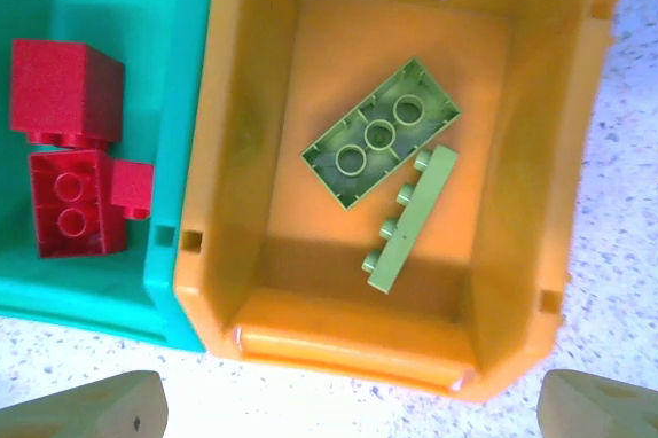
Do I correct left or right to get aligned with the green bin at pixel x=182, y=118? left
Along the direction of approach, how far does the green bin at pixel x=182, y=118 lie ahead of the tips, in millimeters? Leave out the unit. 70
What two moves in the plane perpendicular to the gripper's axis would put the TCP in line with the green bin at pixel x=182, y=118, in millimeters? 52 to the left / 41 up
